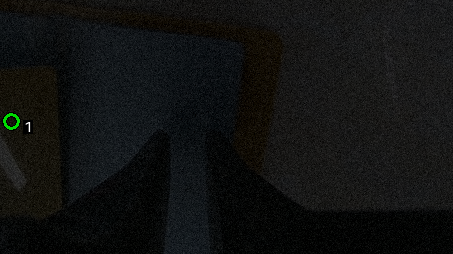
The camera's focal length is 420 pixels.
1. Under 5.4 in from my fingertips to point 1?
yes
